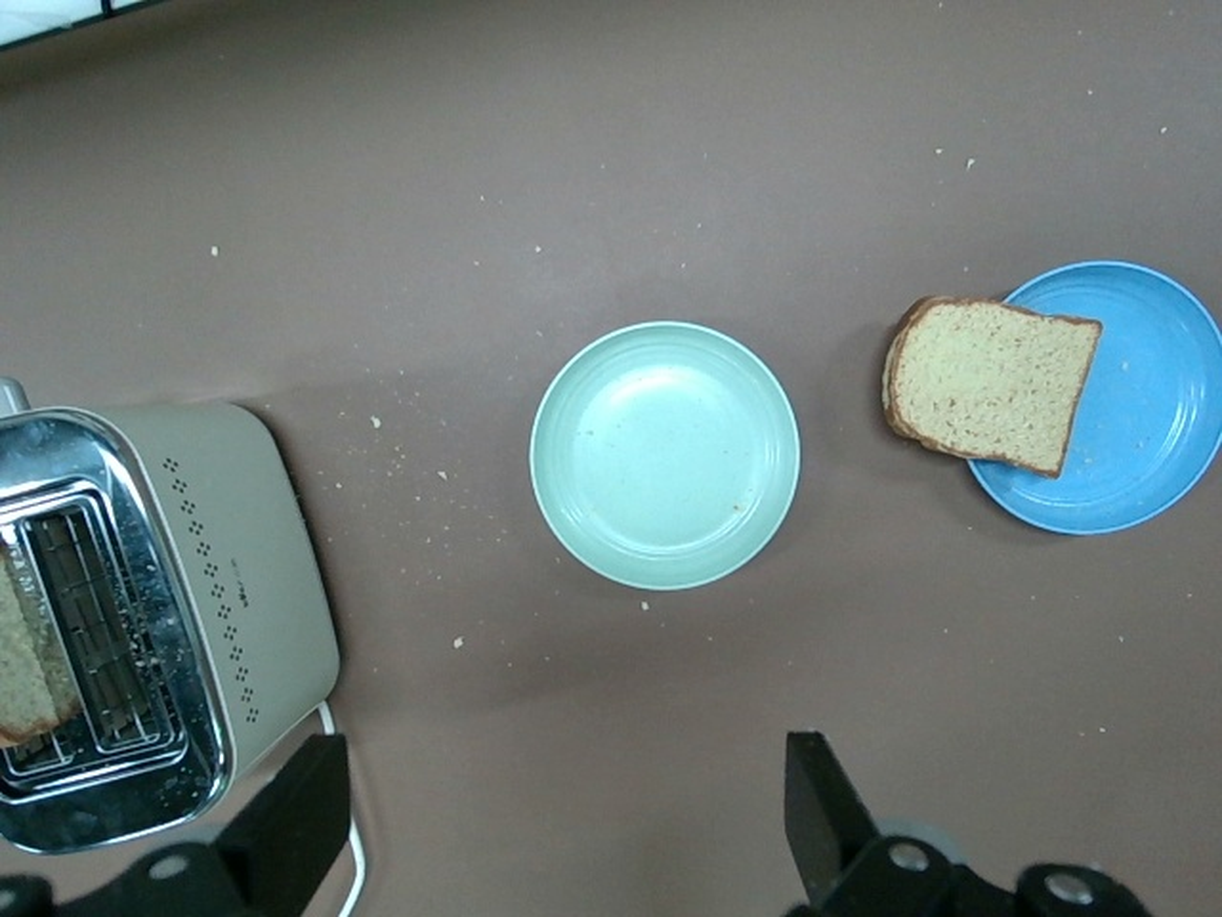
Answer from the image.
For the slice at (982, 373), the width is 13.8 cm.
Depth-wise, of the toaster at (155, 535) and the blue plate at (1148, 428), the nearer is the toaster.
